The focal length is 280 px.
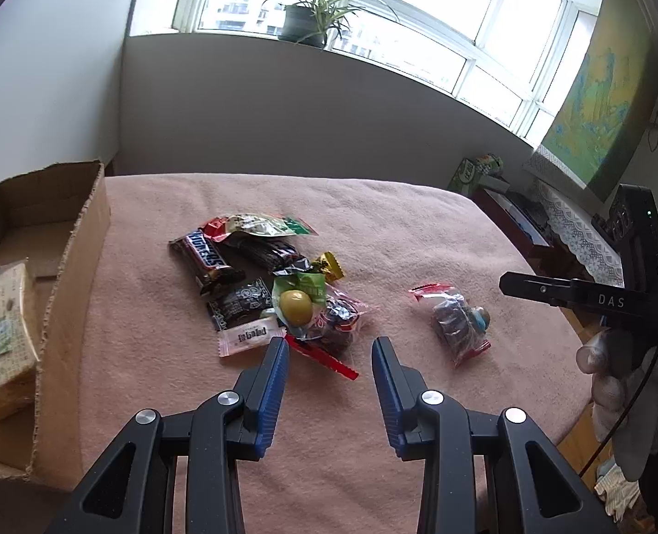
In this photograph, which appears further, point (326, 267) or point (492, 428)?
point (326, 267)

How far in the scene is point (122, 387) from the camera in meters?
0.134

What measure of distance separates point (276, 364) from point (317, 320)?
0.093 meters

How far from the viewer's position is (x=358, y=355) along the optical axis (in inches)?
8.20

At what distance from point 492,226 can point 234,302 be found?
0.482 meters

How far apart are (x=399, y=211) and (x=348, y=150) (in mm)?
488

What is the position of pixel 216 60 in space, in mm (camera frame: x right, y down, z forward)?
(-266, -489, 499)

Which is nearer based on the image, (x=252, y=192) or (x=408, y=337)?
(x=408, y=337)

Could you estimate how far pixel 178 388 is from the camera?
15.0cm

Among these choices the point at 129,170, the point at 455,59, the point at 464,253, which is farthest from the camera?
the point at 455,59

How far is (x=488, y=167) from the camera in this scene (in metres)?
0.833

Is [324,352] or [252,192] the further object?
[252,192]

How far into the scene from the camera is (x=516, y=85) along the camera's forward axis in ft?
4.576

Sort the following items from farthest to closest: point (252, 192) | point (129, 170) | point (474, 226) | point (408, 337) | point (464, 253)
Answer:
point (129, 170) > point (474, 226) > point (464, 253) > point (252, 192) > point (408, 337)

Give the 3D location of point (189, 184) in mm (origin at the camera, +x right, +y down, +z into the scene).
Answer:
(-163, -97, 295)

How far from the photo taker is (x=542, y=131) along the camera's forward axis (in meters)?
1.538

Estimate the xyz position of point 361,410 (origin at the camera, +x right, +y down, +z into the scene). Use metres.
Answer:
(0.023, 0.098, 0.176)

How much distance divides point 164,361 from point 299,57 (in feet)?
2.294

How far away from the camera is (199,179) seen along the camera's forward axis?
0.307 meters

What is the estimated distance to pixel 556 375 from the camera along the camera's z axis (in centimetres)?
24.5

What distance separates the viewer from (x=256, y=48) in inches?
19.94

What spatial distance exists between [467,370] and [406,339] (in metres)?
0.067

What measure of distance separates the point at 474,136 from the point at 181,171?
960mm
